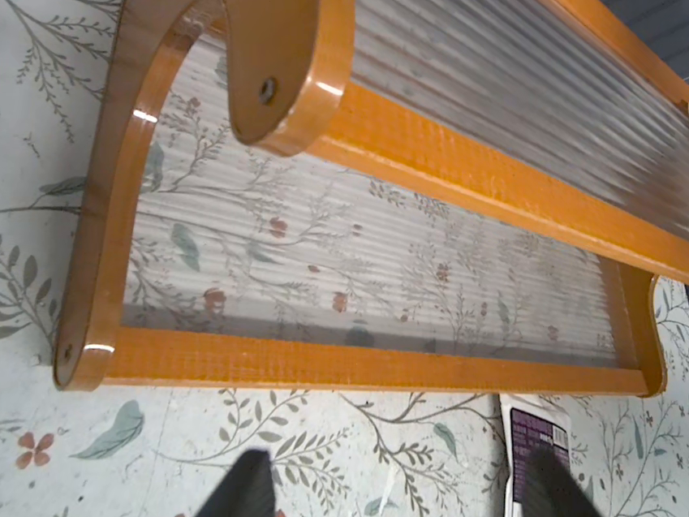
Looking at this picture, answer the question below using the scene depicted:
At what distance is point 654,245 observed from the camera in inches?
9.64

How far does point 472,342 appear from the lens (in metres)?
0.394

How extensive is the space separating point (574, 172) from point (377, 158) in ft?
0.398

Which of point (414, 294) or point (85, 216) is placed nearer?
point (85, 216)

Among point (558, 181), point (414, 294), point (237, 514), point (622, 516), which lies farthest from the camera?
point (622, 516)

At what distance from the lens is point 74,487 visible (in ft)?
0.763

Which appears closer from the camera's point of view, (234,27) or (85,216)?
(234,27)

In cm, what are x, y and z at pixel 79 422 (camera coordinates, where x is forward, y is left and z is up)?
(23.7, 10.2, -5.7)

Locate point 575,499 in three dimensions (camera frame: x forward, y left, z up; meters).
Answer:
(0.083, -0.034, -0.032)

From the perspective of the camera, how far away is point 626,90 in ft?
0.931

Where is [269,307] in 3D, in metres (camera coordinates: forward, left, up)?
(0.299, 0.038, -0.022)

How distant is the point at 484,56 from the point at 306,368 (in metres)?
0.161

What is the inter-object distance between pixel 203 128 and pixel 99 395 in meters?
0.128

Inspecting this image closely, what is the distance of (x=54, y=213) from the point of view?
0.799 feet

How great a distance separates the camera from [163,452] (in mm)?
255

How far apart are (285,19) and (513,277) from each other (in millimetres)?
355

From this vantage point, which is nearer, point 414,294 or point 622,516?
point 414,294

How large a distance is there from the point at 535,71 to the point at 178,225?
0.181 meters

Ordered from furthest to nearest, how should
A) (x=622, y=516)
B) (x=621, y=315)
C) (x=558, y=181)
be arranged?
(x=621, y=315) → (x=622, y=516) → (x=558, y=181)

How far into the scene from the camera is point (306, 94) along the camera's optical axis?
0.118m

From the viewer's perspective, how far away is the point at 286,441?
29.3 centimetres

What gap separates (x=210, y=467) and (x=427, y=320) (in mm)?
161

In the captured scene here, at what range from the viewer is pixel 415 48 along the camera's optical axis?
0.172m
